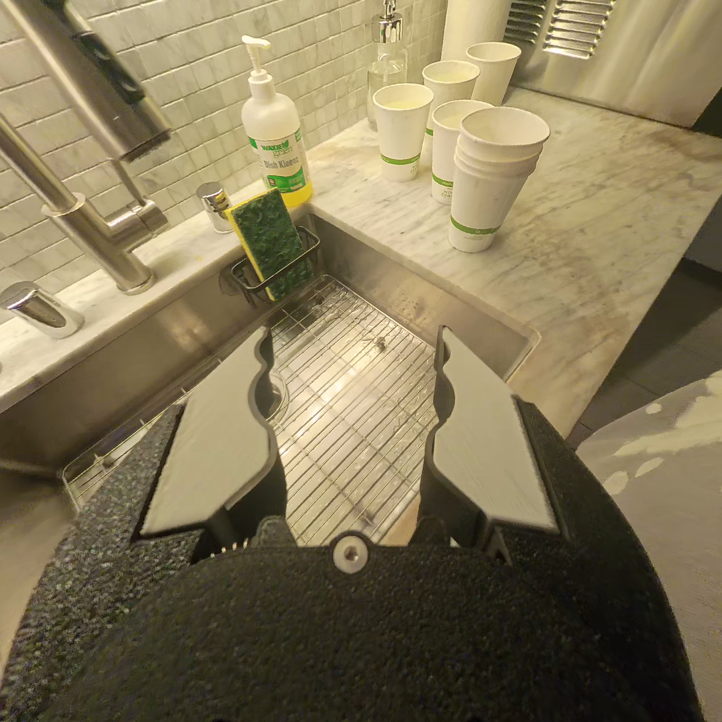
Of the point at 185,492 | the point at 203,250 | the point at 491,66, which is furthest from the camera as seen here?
the point at 491,66

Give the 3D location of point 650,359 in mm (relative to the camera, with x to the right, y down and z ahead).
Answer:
(1223, -6, 1279)

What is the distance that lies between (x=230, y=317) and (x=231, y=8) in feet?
1.370

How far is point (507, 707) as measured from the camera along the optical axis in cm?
3.7

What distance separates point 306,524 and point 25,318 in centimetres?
43.2

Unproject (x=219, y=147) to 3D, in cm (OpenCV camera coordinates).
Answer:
(-22.5, -34.0, 48.3)

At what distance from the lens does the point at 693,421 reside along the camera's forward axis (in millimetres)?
125

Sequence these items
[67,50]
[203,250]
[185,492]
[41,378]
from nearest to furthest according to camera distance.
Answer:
[185,492] → [67,50] → [41,378] → [203,250]

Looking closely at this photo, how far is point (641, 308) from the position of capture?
0.368 meters

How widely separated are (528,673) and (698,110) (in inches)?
35.34

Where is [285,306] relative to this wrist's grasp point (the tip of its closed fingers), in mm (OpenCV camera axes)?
(-153, -97, 463)

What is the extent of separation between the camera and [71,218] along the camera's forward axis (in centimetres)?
33.6

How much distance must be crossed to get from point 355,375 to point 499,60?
0.570 meters

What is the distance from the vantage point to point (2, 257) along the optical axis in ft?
1.237

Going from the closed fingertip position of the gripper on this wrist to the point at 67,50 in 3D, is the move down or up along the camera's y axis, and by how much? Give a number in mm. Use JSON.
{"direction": "up", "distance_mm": 143}

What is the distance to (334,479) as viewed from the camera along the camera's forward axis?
0.455 m

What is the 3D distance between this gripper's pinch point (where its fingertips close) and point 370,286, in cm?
43.2

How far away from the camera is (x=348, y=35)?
0.527 m

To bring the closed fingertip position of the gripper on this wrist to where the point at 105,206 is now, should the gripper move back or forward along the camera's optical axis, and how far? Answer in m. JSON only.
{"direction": "forward", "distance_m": 0.269}

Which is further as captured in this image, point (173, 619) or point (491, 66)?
point (491, 66)

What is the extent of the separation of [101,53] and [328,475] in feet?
1.499

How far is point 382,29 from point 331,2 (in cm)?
8.8

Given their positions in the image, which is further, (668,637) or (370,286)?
(370,286)

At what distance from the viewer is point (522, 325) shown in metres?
0.370

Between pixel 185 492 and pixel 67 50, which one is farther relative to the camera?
pixel 67 50

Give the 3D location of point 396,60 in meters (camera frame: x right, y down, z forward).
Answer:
(0.064, -0.535, 0.540)

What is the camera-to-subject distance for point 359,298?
2.039ft
